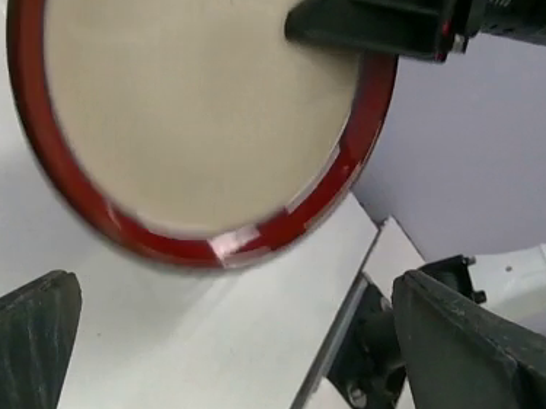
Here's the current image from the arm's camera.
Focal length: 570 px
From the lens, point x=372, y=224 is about 847 millimetres away.
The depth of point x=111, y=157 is 246 millimetres.
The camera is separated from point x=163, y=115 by 259 millimetres.
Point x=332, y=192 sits 309 millimetres from the camera.
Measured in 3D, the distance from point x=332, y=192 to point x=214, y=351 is 220 millimetres.
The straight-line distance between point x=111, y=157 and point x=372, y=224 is 641 millimetres.
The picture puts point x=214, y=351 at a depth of 469 millimetres.
